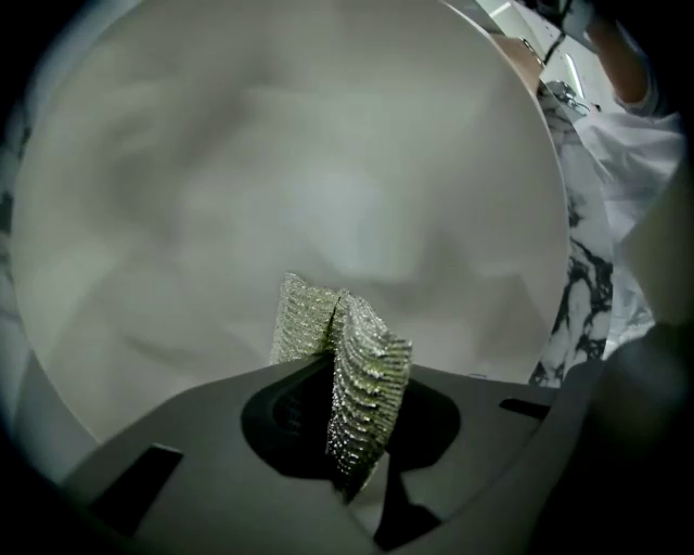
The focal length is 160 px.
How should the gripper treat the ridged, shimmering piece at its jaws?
Hold it with a gentle but steady grip so it neither gets crushed nor slips out.
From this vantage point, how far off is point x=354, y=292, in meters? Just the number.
0.112
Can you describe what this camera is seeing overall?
A dark gripper at the bottom of the view has a shiny, ridged, greenish-silver piece between its jaws, in front of a big pale round surface. Around the edge there is black and white marbled material, and part of a person in white clothing shows at the upper right. The corners of the picture are dark.
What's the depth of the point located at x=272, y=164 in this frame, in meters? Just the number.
0.089
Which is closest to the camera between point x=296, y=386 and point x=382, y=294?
point x=296, y=386
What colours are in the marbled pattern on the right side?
Black and white
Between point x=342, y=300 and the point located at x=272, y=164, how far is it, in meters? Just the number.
0.100
